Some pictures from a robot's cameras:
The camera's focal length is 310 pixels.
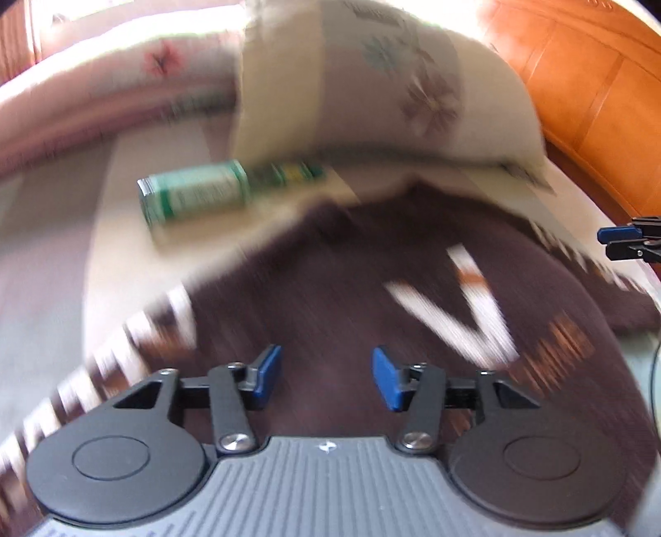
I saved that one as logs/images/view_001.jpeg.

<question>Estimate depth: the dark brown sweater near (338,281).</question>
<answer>About 30.2cm.</answer>
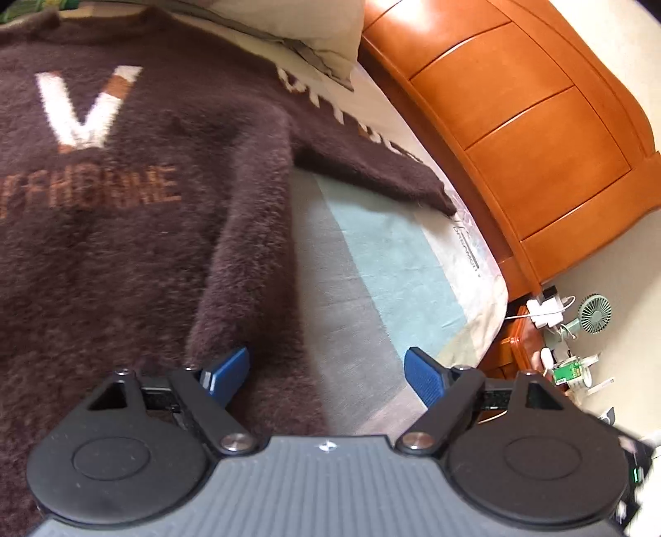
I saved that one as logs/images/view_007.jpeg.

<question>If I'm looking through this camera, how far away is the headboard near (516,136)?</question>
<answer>About 58.7cm.</answer>
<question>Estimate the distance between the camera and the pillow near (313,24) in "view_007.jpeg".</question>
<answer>About 42.1cm.</answer>
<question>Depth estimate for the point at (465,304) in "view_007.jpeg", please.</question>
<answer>About 43.1cm.</answer>
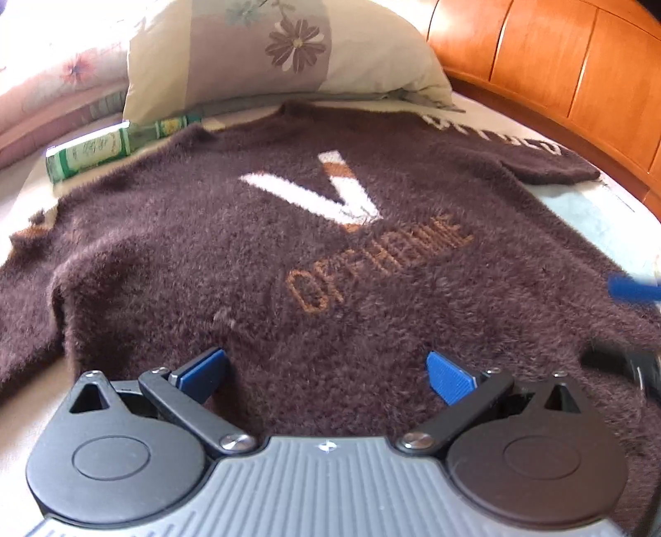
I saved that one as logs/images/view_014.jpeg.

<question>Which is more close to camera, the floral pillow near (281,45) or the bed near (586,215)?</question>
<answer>The bed.</answer>
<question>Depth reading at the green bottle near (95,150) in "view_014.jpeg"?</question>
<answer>About 30.4cm.</answer>
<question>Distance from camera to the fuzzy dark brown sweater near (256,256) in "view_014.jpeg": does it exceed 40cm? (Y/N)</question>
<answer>N.</answer>
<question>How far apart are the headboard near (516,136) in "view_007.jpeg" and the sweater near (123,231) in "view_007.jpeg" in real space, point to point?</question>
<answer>About 79.4cm.</answer>
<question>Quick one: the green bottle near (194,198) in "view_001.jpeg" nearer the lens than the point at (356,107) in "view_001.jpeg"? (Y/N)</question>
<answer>Y.</answer>
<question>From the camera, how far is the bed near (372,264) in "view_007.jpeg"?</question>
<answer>About 32.7cm.</answer>
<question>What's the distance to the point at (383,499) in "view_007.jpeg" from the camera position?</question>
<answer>About 4.6cm.</answer>
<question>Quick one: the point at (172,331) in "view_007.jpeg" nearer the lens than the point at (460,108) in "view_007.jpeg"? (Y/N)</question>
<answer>Y.</answer>
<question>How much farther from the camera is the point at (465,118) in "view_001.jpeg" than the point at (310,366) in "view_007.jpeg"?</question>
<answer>21.9cm.</answer>
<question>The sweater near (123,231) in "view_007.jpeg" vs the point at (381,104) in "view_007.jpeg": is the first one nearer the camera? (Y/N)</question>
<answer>Y.</answer>
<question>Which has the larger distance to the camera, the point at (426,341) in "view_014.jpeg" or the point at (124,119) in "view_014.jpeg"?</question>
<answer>The point at (124,119) in "view_014.jpeg".</answer>
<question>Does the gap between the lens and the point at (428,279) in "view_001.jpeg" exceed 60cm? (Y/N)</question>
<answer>N.</answer>
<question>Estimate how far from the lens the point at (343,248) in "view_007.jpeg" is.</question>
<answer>About 30.7cm.</answer>
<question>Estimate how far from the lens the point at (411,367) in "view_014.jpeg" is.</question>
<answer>About 14.7cm.</answer>
